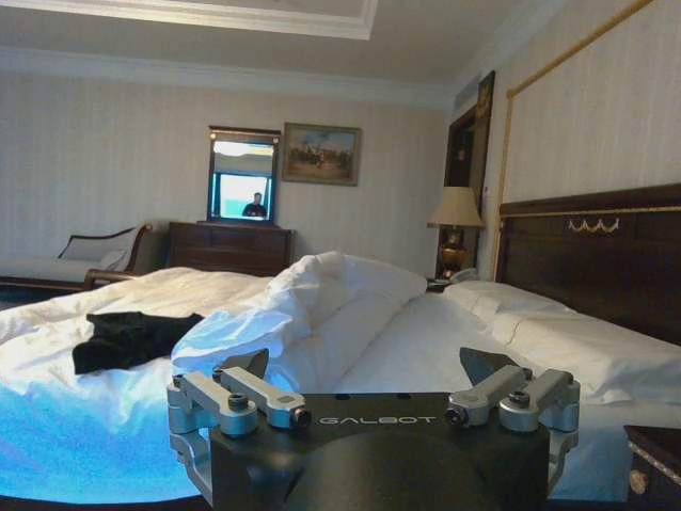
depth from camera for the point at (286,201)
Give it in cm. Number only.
433.8
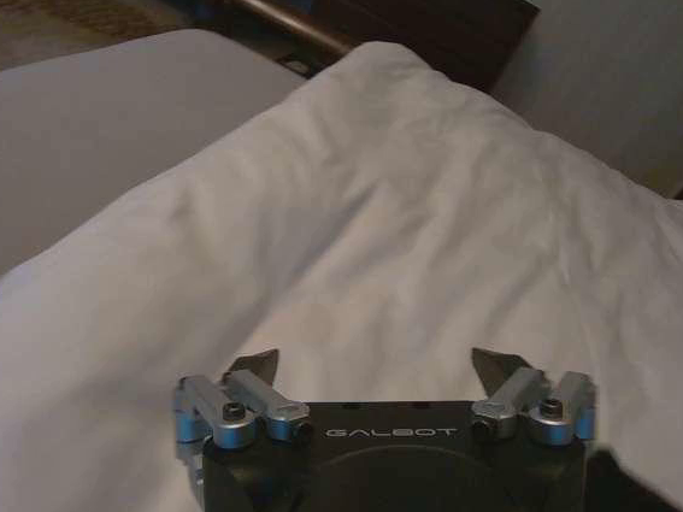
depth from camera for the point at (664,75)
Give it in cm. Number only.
279.7
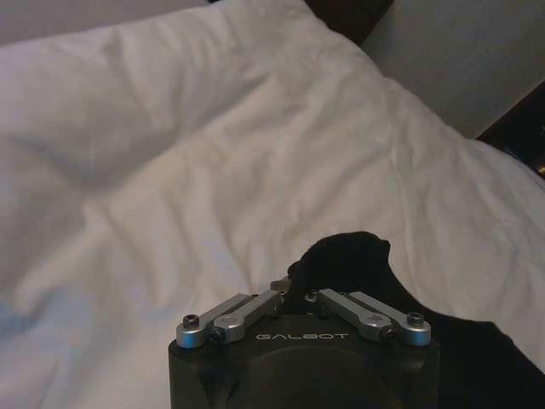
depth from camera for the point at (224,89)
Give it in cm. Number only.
44.4
